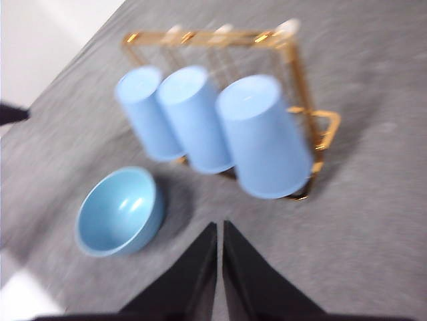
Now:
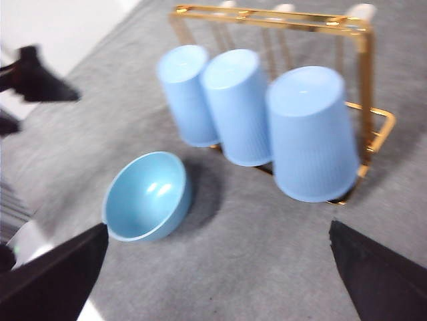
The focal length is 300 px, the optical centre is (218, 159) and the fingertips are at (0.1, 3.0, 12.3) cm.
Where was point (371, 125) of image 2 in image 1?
[315, 124]
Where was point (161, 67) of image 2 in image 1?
[119, 89]
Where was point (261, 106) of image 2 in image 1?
[215, 115]
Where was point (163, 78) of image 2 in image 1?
[123, 99]
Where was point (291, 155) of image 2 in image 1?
[248, 155]
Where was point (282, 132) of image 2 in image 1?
[236, 135]
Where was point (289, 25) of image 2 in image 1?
[227, 43]
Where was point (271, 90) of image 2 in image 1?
[220, 99]
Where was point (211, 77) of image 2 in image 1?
[165, 93]
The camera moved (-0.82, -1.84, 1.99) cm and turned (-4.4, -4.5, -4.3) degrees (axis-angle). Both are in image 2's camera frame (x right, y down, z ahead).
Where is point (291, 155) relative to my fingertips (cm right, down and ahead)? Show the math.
Match in image 1: (248, 155)
Lens distortion: small
Corrected for the turn = (248, 155) rotated by (4.4, 4.5, 4.3) degrees = (273, 135)
Parallax in y = 135 - 155 = -20 px
Pixels from centre = 135 - 159 = -24 px
Depth = (focal length * move down - pixels from centre * move ahead) / parallax = (300 * (-1.84) - (-24) * 1.99) / (-20) = (-552 - (-47.76)) / (-20) = -504.24 / (-20) = 25.2 cm
Right of the camera = (x - centre x) * depth / focal length = (291 - 218) * 25.2 / 300 = 6.1 cm
Down from the camera = (y - centre y) * depth / focal length = (155 - 159) * 25.2 / 300 = -0.3 cm
From the fingertips = (right, down, depth) - fingertips = (6.1, -0.3, 25.2) - (0.1, 3.0, 12.3) = (6.0, -3.3, 12.9) cm
Is that point where the fingertips would close? no
